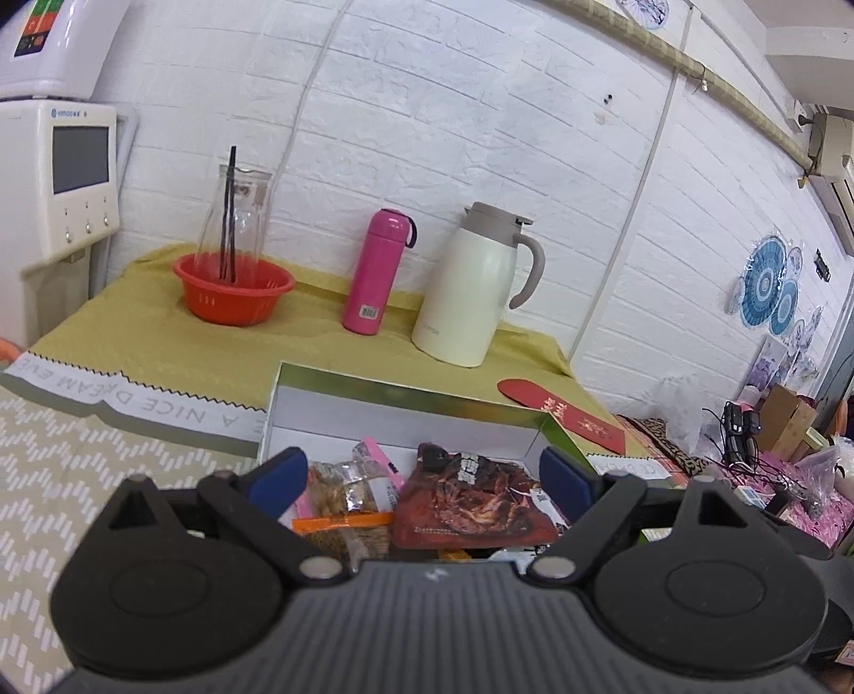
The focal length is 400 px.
Between the pink bottle near (389, 227) and the red basket near (220, 305), what's closest to the camera?
=> It looks like the red basket is nearer.
Work out how long the pink bottle near (389, 227) is.
=> About 20.3 cm.
How wide is the pink bottle near (389, 227), so I know how far to open the claw?
=> Best guess: 6.3 cm.
